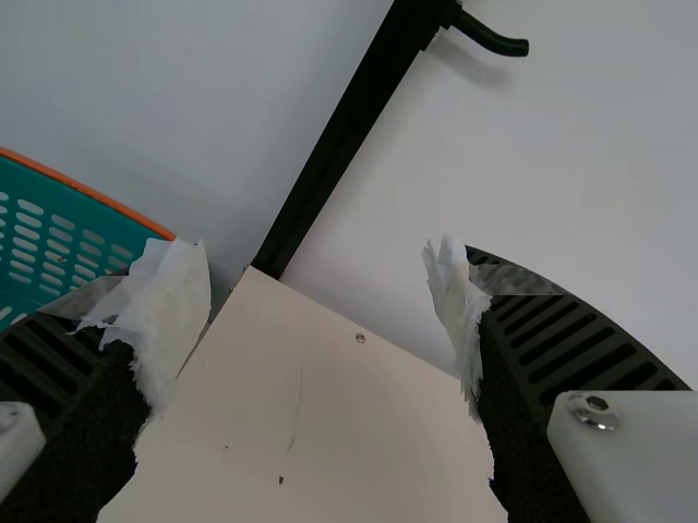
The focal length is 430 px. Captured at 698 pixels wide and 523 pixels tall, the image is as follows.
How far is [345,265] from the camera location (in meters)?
0.587

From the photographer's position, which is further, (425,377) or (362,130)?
(425,377)

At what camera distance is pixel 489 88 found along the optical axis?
1.383ft

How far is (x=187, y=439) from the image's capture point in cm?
37.6

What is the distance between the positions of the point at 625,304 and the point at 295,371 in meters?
0.423

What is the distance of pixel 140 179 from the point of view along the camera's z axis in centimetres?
57.1

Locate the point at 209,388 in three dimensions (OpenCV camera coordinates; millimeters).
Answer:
(-137, 132, 417)

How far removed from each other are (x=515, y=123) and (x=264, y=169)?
0.290 metres

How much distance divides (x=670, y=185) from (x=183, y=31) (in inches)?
21.28

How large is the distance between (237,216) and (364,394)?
0.938 feet

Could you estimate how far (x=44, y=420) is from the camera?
69 millimetres

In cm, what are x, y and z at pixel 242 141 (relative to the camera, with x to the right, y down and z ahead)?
(-12.7, -13.5, 50.6)

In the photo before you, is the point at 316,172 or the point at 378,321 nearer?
the point at 316,172

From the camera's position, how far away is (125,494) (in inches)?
12.93

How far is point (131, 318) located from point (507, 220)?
475 millimetres

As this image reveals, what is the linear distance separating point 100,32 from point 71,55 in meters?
0.055

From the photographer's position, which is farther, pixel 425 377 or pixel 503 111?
pixel 425 377

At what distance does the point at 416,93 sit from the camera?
436 mm

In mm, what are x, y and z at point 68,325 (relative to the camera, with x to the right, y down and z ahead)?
(-60, 15, 90)

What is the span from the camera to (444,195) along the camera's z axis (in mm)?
498

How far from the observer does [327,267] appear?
1.956ft
